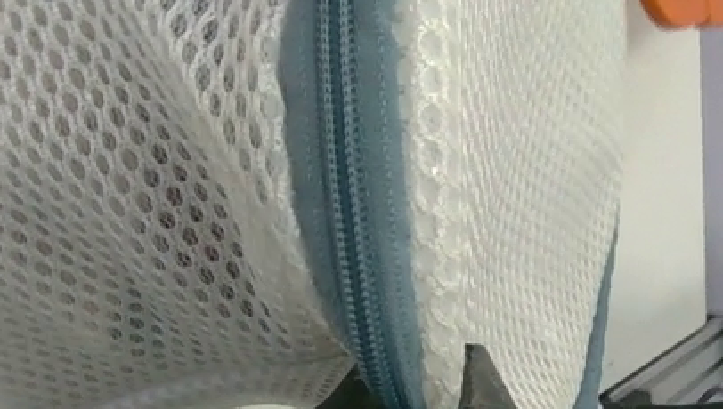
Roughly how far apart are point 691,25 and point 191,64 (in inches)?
13.87

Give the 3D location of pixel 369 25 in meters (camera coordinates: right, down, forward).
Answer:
(0.001, -0.022, 0.098)

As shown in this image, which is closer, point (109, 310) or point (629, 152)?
point (109, 310)

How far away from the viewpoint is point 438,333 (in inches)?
4.05

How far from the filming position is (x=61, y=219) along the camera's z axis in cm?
13.1

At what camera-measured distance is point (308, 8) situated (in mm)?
100

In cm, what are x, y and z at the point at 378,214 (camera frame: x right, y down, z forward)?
(0.2, 0.1, 9.9)

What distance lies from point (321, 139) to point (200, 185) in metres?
0.03

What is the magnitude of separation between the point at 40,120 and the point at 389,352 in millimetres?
65

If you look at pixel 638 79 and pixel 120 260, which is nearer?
pixel 120 260

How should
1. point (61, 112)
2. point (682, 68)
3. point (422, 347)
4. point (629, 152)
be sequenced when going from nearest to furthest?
point (422, 347)
point (61, 112)
point (629, 152)
point (682, 68)

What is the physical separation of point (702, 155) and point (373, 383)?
0.66 m

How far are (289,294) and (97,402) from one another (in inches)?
2.26

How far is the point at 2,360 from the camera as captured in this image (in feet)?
0.49

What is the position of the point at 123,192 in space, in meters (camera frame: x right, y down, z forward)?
(-0.036, -0.001, 0.124)

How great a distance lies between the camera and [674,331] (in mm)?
639

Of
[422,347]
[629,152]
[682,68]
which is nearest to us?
[422,347]

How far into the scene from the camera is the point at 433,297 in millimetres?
101

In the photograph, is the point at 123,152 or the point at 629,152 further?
the point at 629,152

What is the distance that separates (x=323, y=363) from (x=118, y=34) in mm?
57

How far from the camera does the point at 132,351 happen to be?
0.14m

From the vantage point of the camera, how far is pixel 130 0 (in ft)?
0.37

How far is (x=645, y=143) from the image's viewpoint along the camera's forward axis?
0.59 m
